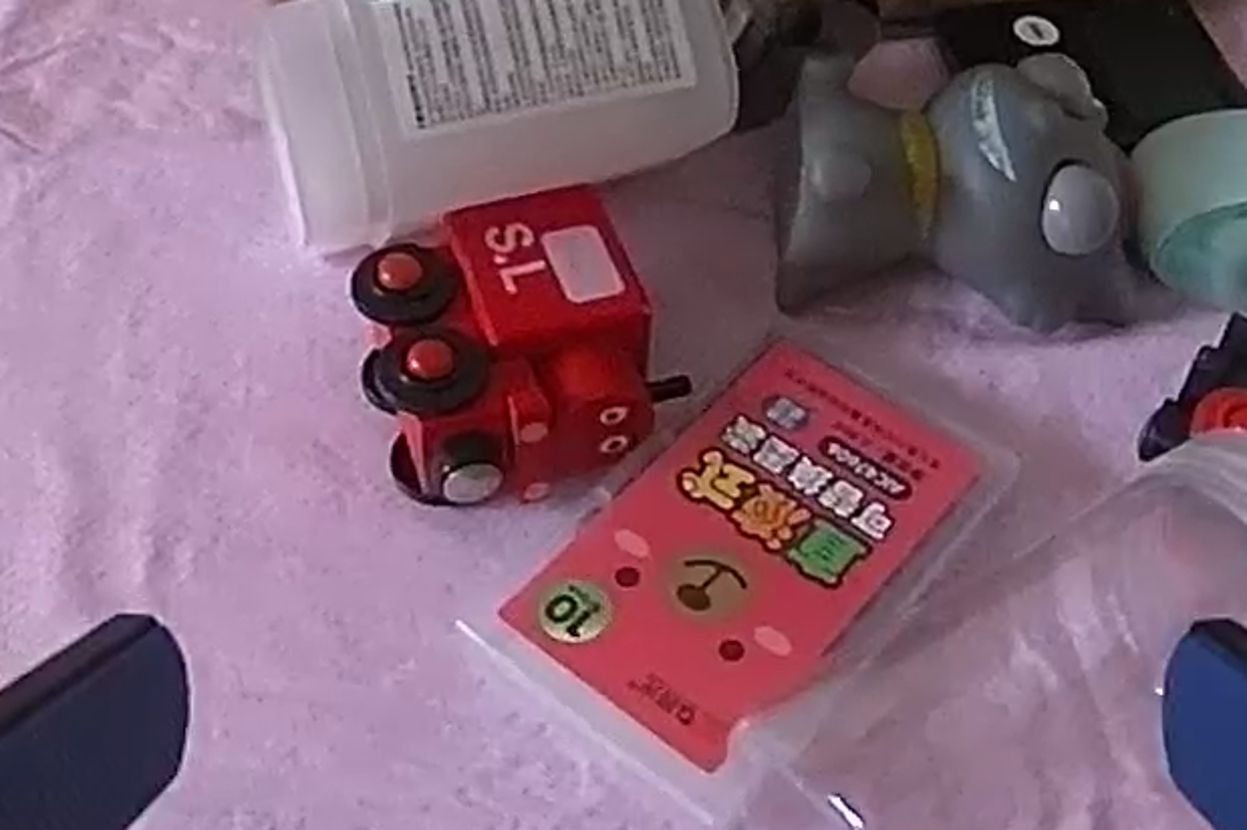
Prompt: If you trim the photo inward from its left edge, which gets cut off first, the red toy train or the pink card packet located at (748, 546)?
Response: the red toy train

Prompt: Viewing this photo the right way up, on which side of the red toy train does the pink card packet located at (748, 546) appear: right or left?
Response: right

